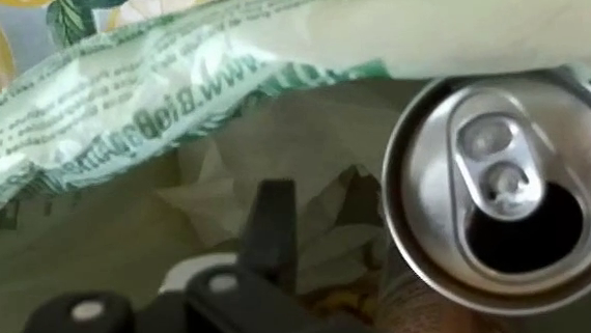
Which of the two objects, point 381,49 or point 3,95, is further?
point 3,95

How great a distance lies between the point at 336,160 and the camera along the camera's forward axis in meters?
0.303

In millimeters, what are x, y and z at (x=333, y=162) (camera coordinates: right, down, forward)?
(15, -2, 304)

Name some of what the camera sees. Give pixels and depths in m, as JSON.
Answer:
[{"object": "silver-topped drink can", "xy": [573, 146], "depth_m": 0.151}]

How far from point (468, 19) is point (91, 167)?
87 mm

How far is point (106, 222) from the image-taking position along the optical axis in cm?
27.3

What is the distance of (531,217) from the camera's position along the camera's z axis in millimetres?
155

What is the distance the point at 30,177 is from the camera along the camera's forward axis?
0.185 metres

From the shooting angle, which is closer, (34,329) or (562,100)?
(34,329)

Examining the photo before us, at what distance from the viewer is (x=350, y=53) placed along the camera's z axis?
0.148m

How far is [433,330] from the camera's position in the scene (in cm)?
23.6

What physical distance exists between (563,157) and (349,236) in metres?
0.212

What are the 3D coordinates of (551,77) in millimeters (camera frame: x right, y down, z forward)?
(52, -18, 150)

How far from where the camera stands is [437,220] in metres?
0.160

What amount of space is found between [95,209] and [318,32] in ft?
0.440

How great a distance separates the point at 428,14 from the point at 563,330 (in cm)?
20.3

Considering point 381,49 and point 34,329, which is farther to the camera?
point 381,49

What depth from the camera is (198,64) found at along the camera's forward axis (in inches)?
6.26
